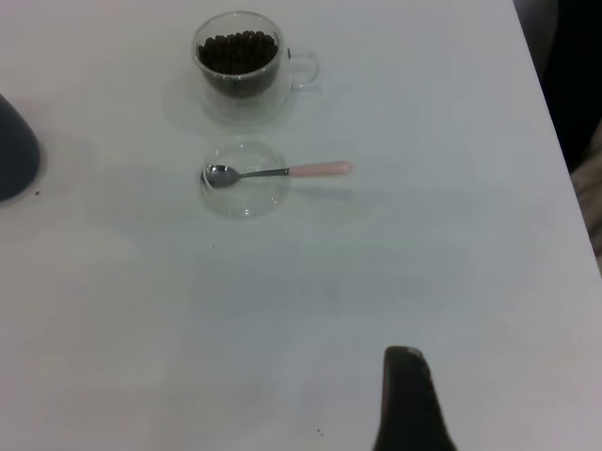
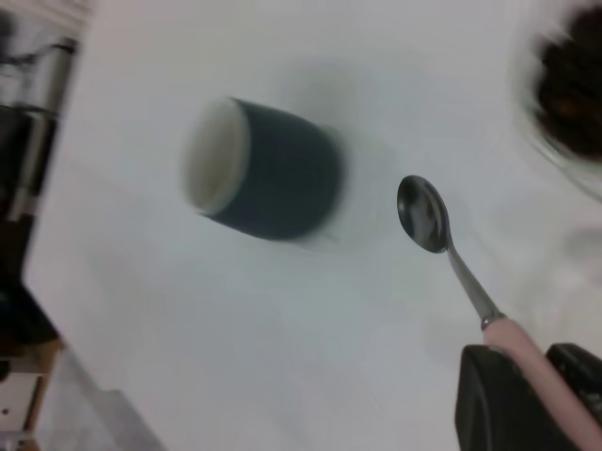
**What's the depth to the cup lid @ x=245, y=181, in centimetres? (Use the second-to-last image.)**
55.7cm

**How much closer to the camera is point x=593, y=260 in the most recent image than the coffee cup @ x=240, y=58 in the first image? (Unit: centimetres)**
27.4cm

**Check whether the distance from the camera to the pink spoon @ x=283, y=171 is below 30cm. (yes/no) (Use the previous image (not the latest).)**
No

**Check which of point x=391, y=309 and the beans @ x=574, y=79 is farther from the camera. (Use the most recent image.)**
Point x=391, y=309

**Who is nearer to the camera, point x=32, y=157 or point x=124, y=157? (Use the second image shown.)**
Point x=124, y=157

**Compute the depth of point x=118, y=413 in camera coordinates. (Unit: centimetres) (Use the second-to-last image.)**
45.5cm

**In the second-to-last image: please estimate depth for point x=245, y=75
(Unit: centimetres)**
52.4cm

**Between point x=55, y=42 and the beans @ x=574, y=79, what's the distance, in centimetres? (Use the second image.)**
128.1cm

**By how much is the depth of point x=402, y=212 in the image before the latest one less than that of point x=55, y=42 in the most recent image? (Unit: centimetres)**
74.3cm

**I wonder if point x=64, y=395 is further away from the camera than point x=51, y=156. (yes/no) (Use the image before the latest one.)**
No

